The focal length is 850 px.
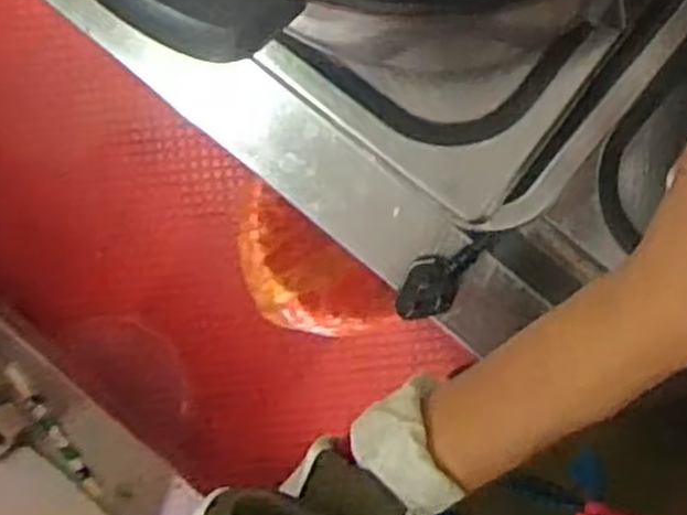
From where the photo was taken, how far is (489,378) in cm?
36.2

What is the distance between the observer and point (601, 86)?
1.424 ft

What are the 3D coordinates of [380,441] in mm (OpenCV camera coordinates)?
(19, 73, 365)

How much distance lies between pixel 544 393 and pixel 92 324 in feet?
3.805

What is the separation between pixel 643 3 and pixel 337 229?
218 mm

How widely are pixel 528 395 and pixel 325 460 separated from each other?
0.302ft

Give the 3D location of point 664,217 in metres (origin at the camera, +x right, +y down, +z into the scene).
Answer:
(0.124, -0.014, 0.312)

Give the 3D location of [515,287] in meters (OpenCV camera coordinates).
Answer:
(0.103, 0.017, 0.498)

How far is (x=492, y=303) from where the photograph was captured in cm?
49.9

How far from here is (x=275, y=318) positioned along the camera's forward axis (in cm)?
107.3

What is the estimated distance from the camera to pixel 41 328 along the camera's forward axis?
1.385 m

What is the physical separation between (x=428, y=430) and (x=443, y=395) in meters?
0.016

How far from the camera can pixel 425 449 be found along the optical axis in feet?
1.167

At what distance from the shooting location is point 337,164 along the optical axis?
49.9 centimetres

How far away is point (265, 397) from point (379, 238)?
3.141ft

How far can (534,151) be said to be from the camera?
0.447 meters

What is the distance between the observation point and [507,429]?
34.6cm
